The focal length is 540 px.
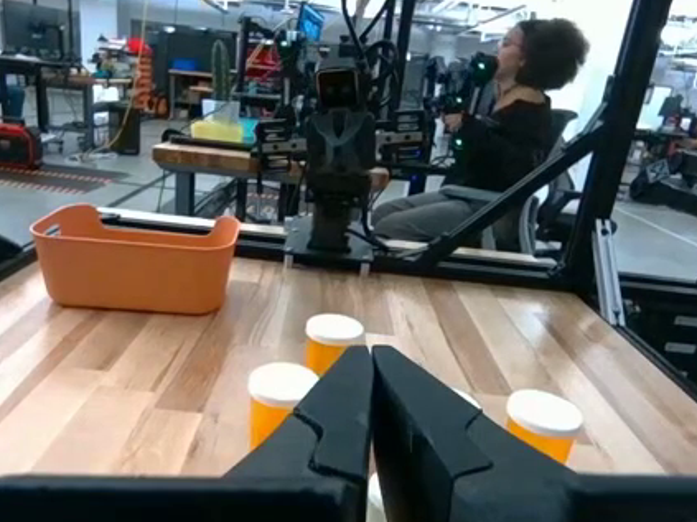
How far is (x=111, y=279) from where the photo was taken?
52.2cm

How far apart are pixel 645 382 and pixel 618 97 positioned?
368mm

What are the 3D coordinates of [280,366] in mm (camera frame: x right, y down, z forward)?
(-45, 70, 350)

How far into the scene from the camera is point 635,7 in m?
0.674

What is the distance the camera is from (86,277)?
51.9 cm

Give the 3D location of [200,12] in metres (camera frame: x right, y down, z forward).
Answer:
(-1.208, -2.020, 4.351)

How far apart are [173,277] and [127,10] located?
468.4cm

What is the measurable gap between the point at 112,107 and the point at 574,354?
4.883m

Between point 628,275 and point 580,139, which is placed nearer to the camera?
point 580,139

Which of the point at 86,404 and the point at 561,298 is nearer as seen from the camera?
the point at 86,404

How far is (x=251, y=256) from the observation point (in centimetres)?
75.3

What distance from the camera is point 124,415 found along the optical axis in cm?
38.0

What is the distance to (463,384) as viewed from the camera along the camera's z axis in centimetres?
48.7

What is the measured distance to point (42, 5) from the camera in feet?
14.129

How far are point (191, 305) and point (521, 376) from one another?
1.100 feet

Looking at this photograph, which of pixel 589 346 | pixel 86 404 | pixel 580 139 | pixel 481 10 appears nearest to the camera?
pixel 86 404

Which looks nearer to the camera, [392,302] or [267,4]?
[392,302]

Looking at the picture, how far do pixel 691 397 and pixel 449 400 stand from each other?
0.543 m

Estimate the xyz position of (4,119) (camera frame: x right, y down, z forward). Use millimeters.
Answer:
(-2933, -1206, 4451)

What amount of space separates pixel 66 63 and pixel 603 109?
471.5 cm

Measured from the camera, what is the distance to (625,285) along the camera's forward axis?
0.767 metres

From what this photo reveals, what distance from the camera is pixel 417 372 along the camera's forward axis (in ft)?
0.294

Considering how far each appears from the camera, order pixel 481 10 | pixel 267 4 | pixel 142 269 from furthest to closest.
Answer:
pixel 267 4 > pixel 481 10 > pixel 142 269
